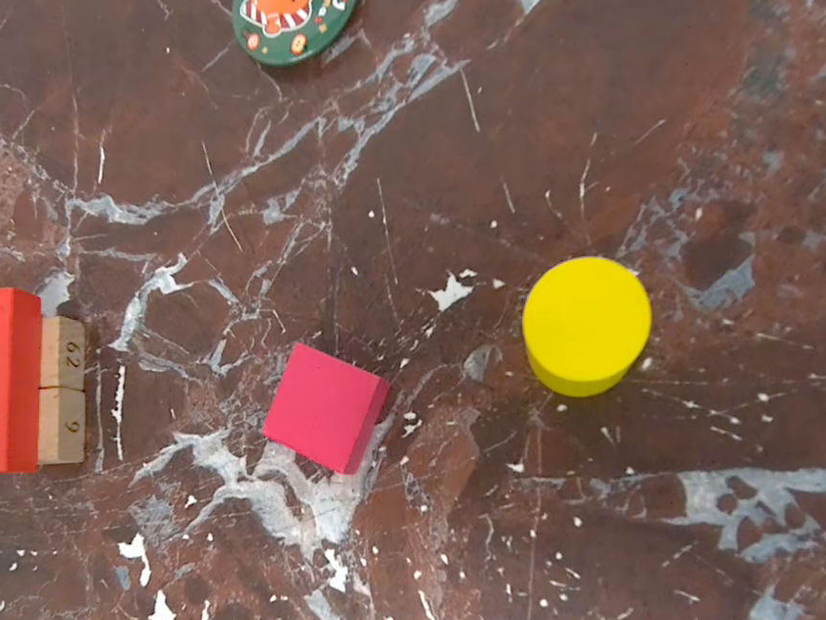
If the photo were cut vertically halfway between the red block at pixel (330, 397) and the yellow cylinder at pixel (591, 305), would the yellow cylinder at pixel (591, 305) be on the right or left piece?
Right
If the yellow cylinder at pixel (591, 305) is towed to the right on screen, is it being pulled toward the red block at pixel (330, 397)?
No
